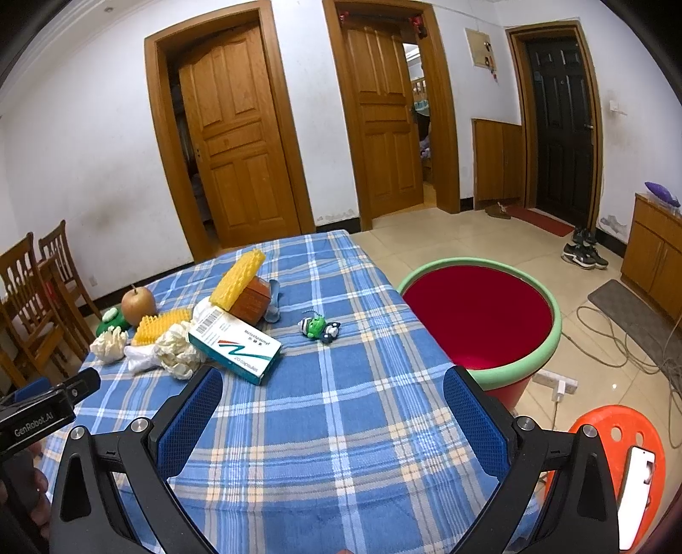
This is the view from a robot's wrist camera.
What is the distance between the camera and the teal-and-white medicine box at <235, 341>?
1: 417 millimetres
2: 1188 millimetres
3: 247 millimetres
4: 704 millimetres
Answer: 3
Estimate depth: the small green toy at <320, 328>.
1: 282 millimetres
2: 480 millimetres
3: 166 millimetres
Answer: 1
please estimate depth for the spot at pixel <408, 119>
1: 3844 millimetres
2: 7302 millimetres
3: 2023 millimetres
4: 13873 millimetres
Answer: 3
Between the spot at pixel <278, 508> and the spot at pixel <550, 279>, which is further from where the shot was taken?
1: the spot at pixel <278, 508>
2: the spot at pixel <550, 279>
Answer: 2
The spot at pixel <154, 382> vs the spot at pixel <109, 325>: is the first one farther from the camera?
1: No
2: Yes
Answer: 1
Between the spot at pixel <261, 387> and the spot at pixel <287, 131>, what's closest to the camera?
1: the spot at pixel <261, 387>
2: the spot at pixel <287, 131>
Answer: 1
